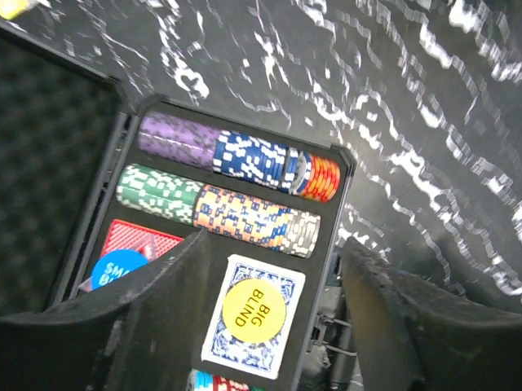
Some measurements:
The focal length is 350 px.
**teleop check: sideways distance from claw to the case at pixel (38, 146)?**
0.201 m left

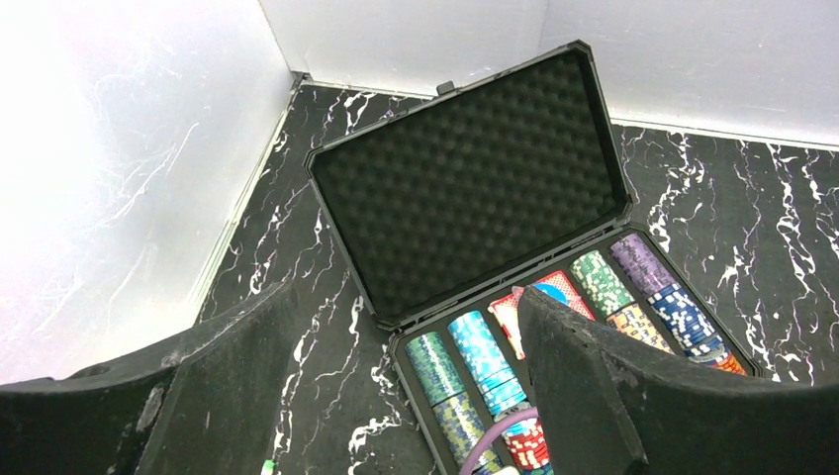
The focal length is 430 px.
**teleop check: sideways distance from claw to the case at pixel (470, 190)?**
0.068 m right

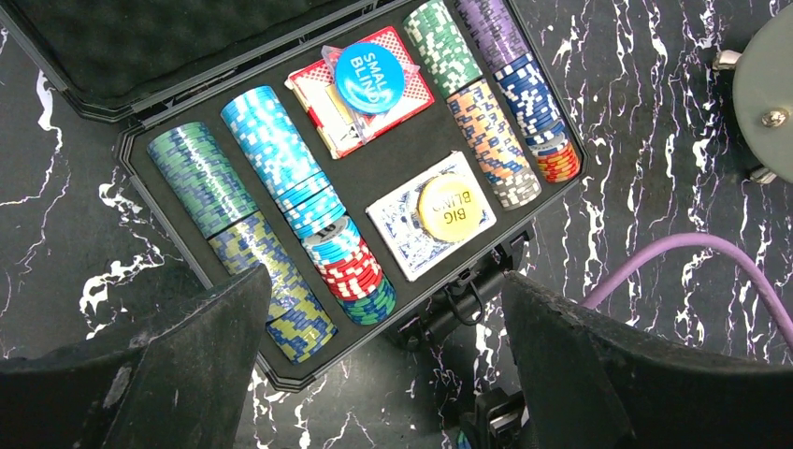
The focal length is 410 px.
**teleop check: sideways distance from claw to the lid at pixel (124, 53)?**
0.161 m left

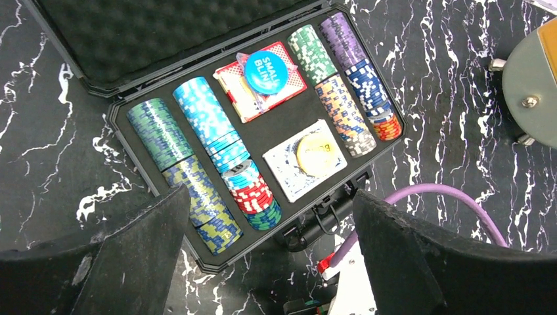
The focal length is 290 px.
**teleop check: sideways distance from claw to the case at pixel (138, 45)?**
0.137 m left

